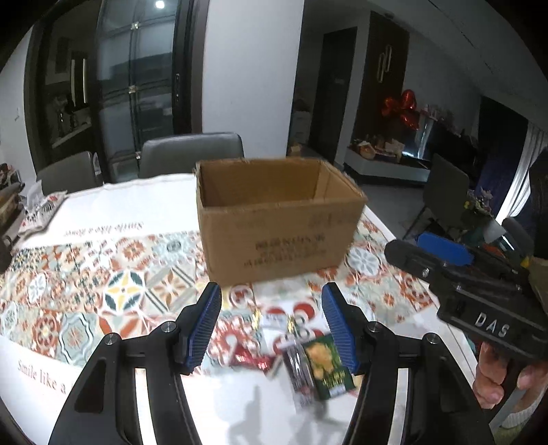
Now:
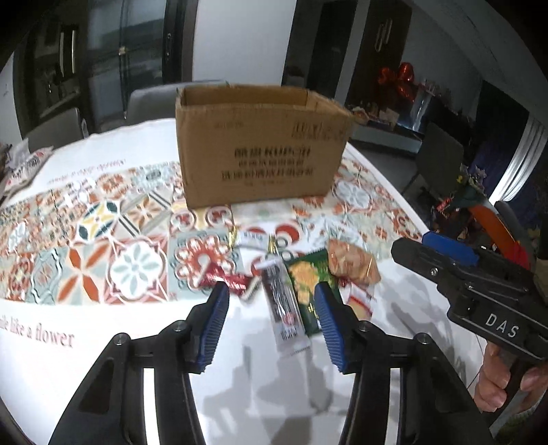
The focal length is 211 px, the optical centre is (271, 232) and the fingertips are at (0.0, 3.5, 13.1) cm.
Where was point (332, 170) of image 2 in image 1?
[344, 247]
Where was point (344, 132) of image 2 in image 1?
[357, 216]
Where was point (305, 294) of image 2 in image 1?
[320, 372]
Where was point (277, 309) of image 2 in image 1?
[296, 382]
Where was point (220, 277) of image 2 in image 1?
[248, 359]
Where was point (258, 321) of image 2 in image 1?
[280, 393]
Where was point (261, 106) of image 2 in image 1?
[280, 205]
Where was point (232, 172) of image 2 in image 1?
[253, 260]
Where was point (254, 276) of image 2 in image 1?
[277, 355]
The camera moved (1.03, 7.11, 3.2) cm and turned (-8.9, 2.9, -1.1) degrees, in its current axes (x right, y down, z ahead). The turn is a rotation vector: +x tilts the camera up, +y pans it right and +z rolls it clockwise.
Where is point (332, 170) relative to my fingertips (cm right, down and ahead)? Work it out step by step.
Match in image 1: (344, 247)
Lens distortion: too large to triangulate
Depth ~ 31.2 cm
Right of the camera ~ 9.5 cm
Down from the camera ~ -9.7 cm
From the fingertips = (right, down, depth) - fingertips = (9.5, -9.7, 31.2) - (0.0, 3.5, 13.1) = (9.5, -13.2, 18.1) cm
Would closing now pinch that exact spot? no
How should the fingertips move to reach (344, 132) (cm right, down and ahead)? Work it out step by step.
Match in image 1: (357, 216)
Lens distortion: too large to triangulate
Depth ~ 25.9 cm
Right of the camera ~ 10.2 cm
Down from the camera ~ -14.0 cm
From the fingertips = (right, down, depth) - fingertips = (10.2, -14.0, 25.9) - (0.0, 3.5, 13.1) = (10.2, -17.5, 12.8) cm
Would closing now pinch that exact spot? no
